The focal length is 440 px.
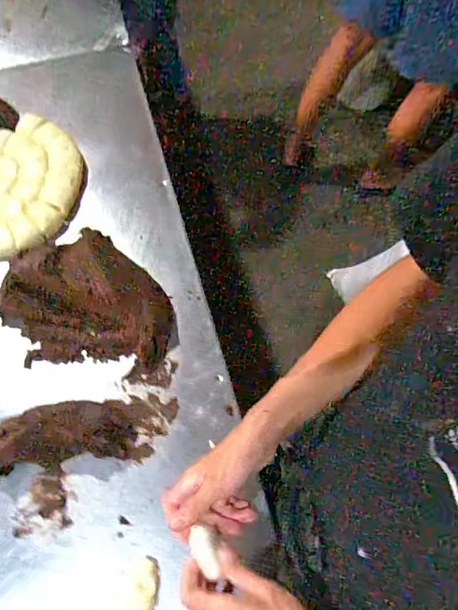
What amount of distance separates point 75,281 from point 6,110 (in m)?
0.414

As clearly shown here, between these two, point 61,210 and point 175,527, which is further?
point 61,210

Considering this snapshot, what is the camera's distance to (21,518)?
53.5cm

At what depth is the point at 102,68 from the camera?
1089mm

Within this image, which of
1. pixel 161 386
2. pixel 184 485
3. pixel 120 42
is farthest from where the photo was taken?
pixel 120 42

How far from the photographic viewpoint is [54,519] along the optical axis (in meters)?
0.540

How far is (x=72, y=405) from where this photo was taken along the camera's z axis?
2.020ft

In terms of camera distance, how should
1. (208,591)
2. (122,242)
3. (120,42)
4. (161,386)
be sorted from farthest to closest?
(120,42)
(122,242)
(161,386)
(208,591)

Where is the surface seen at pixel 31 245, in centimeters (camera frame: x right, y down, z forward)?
(-34.2, -10.0, 75.0)

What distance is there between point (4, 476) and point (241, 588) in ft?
1.235

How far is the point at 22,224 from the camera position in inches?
30.15

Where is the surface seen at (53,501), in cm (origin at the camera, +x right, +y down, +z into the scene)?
(-24.7, 27.3, 55.1)

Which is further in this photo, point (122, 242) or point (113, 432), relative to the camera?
point (122, 242)

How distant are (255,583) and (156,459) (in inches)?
9.92

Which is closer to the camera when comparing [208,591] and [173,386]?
[208,591]

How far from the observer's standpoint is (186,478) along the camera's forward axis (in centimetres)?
45.8

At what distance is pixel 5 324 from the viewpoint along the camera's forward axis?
2.227 ft

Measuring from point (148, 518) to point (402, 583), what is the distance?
36.0 cm

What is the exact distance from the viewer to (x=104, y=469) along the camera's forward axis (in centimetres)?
57.9

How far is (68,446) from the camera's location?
586mm

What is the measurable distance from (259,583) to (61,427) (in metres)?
0.361

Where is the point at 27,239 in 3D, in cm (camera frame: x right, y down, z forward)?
(-35.0, -11.1, 75.2)

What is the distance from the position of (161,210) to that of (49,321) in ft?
1.022
